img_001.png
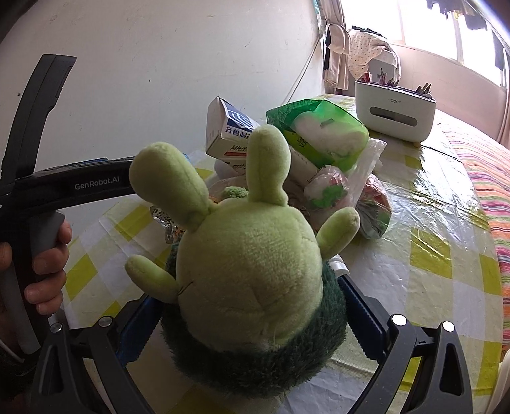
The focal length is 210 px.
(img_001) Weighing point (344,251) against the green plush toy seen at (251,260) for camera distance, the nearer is the green plush toy seen at (251,260).
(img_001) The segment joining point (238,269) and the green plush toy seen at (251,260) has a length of 0.5 cm.
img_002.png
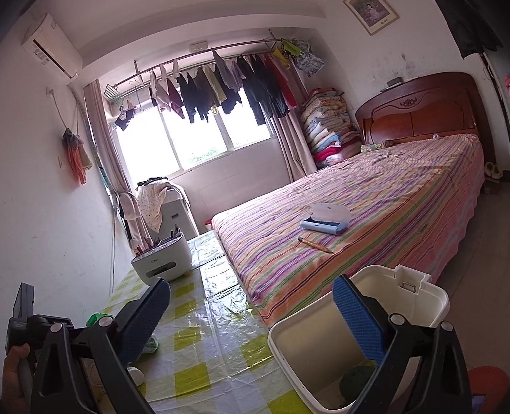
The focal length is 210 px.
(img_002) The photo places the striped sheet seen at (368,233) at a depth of 42.3 cm.
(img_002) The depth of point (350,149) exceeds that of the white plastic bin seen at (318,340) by 212.3 cm.
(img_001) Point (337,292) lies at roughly 8.2 cm from the camera.
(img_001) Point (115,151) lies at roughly 43.4 cm from the camera.
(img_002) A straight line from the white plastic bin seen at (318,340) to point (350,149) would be 258.9 cm long.
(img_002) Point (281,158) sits 310.2 cm from the camera.
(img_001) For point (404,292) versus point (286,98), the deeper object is point (286,98).
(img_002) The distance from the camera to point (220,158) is 286.8 cm.
